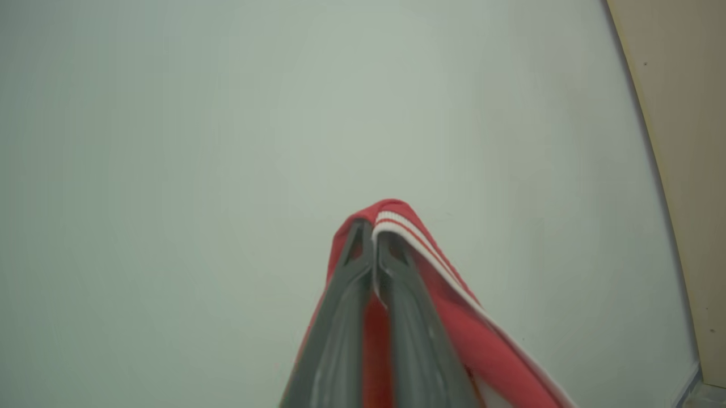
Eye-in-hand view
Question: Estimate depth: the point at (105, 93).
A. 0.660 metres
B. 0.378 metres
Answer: B. 0.378 metres

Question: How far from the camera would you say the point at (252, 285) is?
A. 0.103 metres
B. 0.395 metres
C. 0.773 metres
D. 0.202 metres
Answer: B. 0.395 metres

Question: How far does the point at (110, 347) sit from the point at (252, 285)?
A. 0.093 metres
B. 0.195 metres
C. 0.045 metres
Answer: B. 0.195 metres

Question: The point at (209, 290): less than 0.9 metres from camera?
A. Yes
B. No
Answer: A. Yes

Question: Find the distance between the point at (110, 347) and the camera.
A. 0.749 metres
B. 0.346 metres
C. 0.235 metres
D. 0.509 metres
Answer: B. 0.346 metres

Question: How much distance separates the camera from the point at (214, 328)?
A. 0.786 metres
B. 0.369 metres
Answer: B. 0.369 metres

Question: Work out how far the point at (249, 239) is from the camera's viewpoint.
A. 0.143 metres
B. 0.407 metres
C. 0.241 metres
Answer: B. 0.407 metres

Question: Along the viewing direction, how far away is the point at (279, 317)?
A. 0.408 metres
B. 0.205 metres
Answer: A. 0.408 metres

